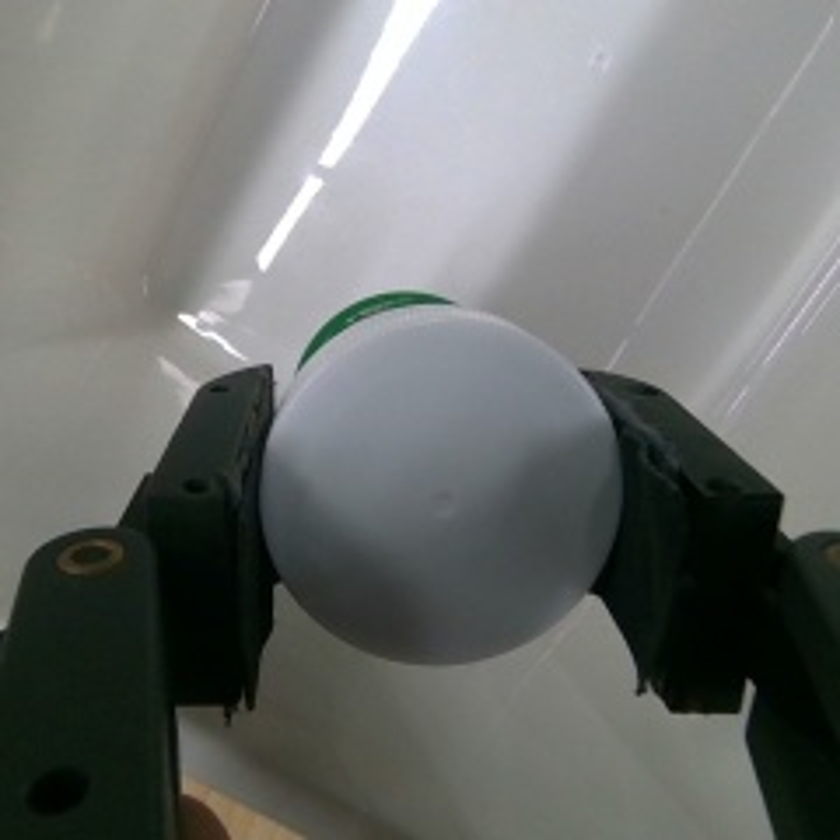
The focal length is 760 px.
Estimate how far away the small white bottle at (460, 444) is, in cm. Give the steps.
Physical size ≈ 4.2 cm
Edge pixels: (360, 646), (518, 330)
Size in pixels = √((518 - 360)² + (646 - 330)²) = 353 px
Depth = focal length × physical size / size in pixels = 760 × 4.2 / 353 = 9.0 cm
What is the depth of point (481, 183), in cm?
18.5
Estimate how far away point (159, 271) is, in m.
0.20
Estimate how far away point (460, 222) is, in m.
0.19
